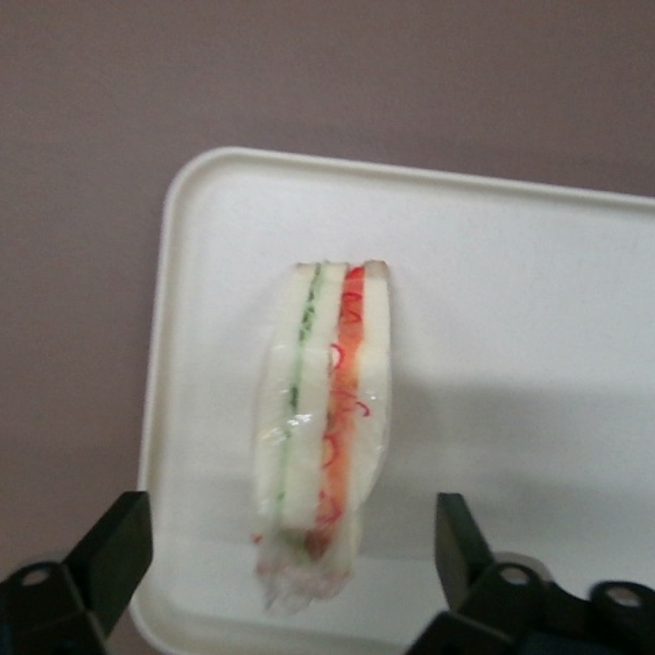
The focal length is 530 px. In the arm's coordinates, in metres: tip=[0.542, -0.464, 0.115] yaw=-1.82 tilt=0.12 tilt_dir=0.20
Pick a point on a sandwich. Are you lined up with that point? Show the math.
Sandwich: pixel (317, 437)
Where the gripper would land: (304, 481)
Gap right in the picture ≈ 0.005 m
Gap up in the picture ≈ 0.015 m
Picture right, in the arm's axes = (cos(yaw), sin(yaw)) = (cos(-1.82), sin(-1.82)) = (-0.247, -0.969)
Picture up, in the arm's axes = (-sin(yaw), cos(yaw)) = (0.969, -0.247)
Move = gap right × picture right + gap up × picture up = 0.005 × (-0.247, -0.969) + 0.015 × (0.969, -0.247) = (0.013, -0.009) m
Goal = tip + move = (0.542, -0.464) + (0.013, -0.009) = (0.555, -0.473) m
Distance to move = √(0.013² + (-0.009)²) = 0.016 m
Lined up (within 0.02 m)? 0.016 < 0.02, so yes
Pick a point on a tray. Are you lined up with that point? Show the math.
Tray: pixel (579, 355)
Where the gripper would land: (304, 481)
Gap right in the picture ≈ 0.128 m
Gap up in the picture ≈ 0.035 m
Picture right, in the arm's axes = (cos(yaw), sin(yaw)) = (cos(-1.82), sin(-1.82)) = (-0.247, -0.969)
Picture up, in the arm's axes = (-sin(yaw), cos(yaw)) = (0.969, -0.247)
Move = gap right × picture right + gap up × picture up = 0.128 × (-0.247, -0.969) + 0.035 × (0.969, -0.247) = (0.002, -0.133) m
Goal = tip + move = (0.542, -0.464) + (0.002, -0.133) = (0.544, -0.597) m
Distance to move = √(0.002² + (-0.133)²) = 0.133 m
Lined up (within 0.02 m)? 0.133 ≥ 0.02, so no
